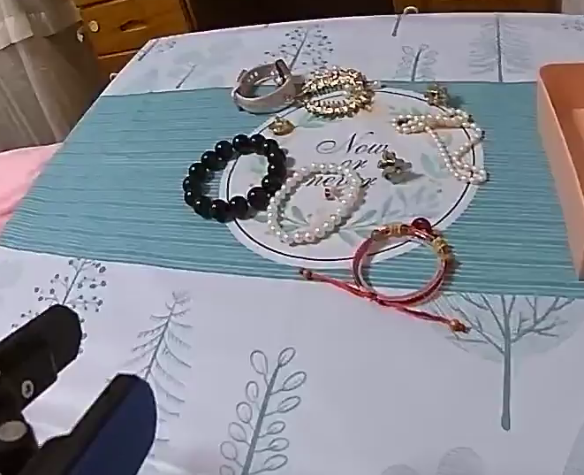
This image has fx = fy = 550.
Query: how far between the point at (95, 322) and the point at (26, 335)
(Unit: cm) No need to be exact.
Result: 24 centimetres.
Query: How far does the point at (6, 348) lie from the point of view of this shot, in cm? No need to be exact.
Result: 14 centimetres.
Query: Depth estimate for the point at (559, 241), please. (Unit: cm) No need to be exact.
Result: 32 centimetres.
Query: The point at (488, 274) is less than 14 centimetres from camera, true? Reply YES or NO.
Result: NO.
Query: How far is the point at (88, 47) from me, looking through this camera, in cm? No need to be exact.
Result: 146 centimetres.
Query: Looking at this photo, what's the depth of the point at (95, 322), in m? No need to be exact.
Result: 0.37 metres.
